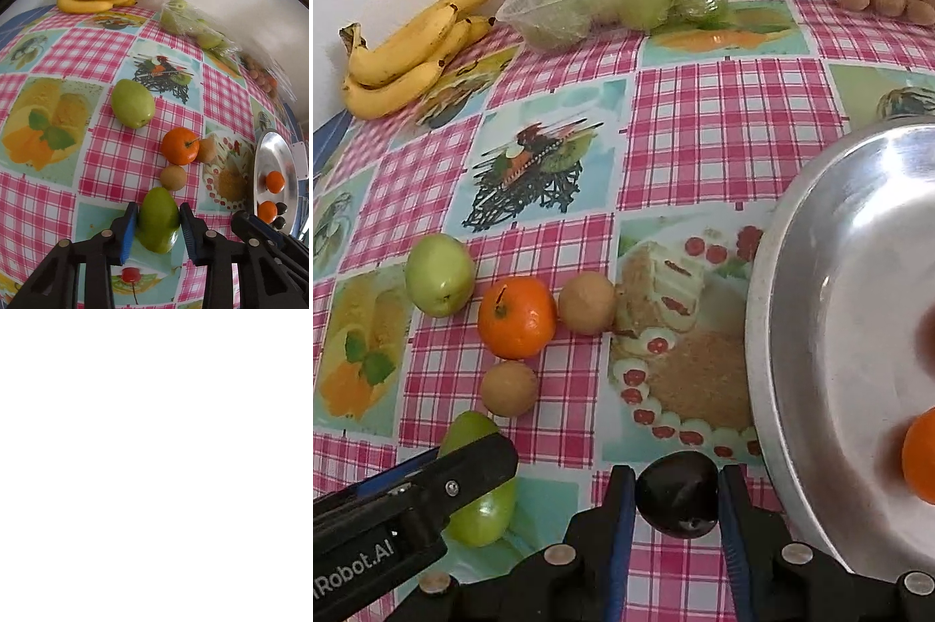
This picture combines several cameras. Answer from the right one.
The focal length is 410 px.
Input: I'm about to grab the round tan fruit near (588, 304). How wide is it? [inches] Round it.
Output: 1
Input: Need the closer of the metal tray near (781, 287) and the tabletop near (708, 115) to the camera.
Output: metal tray
Input: Which lies at a shorter distance from the camera: the dark plum near (676, 493) or the orange near (515, 316)?
Output: dark plum
